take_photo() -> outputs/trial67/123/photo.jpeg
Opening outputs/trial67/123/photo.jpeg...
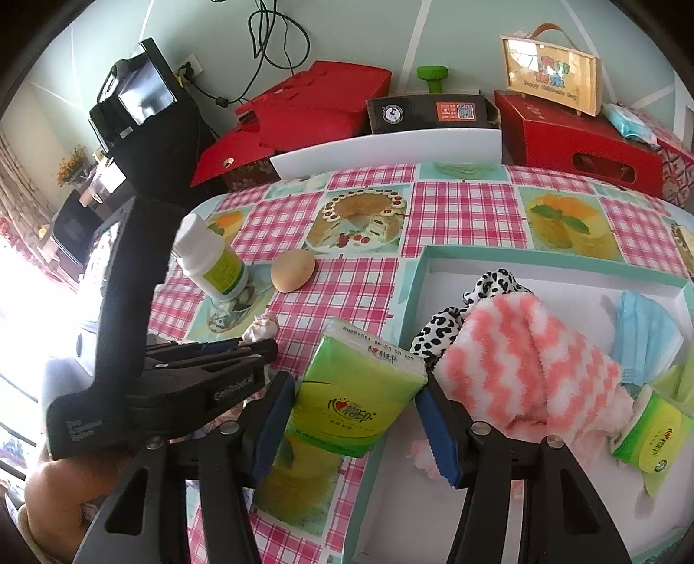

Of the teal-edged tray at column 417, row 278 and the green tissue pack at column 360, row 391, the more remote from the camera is the teal-edged tray.
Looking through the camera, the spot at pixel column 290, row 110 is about 35 centimetres away.
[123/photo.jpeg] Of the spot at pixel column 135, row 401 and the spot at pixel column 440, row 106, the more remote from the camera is the spot at pixel column 440, row 106.
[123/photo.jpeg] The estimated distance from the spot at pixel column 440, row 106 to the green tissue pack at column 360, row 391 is 39 centimetres.
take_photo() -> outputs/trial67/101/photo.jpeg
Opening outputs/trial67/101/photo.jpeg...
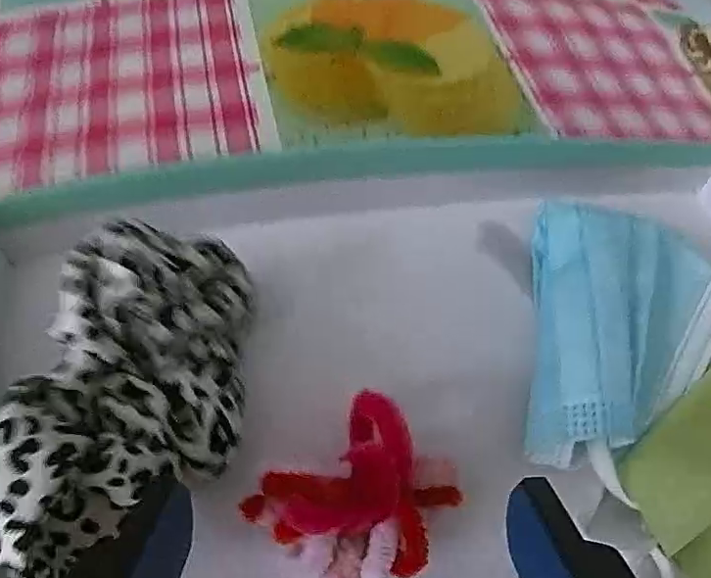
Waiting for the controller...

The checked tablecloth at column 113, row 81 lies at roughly 22 centimetres from the camera.
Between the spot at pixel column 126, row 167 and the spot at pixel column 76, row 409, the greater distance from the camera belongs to the spot at pixel column 126, row 167.
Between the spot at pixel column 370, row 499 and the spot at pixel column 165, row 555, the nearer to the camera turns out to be the spot at pixel column 165, row 555.
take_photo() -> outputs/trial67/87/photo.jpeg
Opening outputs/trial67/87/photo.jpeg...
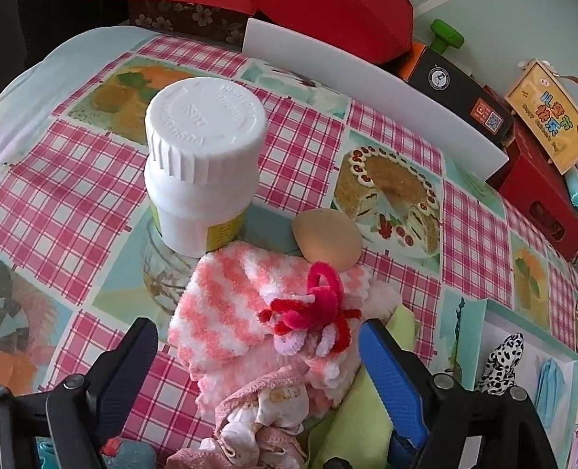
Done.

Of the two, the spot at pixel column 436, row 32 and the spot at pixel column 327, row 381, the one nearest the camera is the spot at pixel column 327, row 381.
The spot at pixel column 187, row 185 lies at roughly 11 centimetres from the camera.
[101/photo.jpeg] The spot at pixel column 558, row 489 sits 17 centimetres from the camera.
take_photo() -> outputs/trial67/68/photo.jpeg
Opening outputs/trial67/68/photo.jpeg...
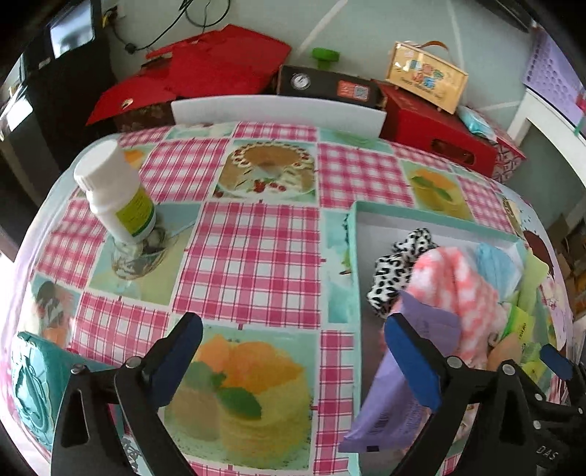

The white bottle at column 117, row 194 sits 14 centimetres from the camera.
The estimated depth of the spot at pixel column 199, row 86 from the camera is 31 centimetres.
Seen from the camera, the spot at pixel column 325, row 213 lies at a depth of 23 centimetres.
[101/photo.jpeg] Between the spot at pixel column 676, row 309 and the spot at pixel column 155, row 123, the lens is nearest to the spot at pixel column 676, row 309.
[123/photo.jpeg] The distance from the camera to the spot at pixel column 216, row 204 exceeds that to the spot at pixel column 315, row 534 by 33 centimetres.
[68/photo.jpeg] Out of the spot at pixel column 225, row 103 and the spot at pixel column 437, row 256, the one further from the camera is the spot at pixel column 225, row 103.
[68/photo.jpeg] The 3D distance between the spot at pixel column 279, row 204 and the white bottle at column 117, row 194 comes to 16 centimetres.
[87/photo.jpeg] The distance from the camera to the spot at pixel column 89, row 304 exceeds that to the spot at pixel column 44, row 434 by 10 centimetres.
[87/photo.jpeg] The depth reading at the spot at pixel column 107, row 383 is 6 centimetres.
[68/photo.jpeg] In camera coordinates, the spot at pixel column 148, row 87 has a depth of 33 centimetres.
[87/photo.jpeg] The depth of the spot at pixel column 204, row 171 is 10 centimetres.
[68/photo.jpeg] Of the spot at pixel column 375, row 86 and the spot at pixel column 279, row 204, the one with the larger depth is the spot at pixel column 375, row 86.
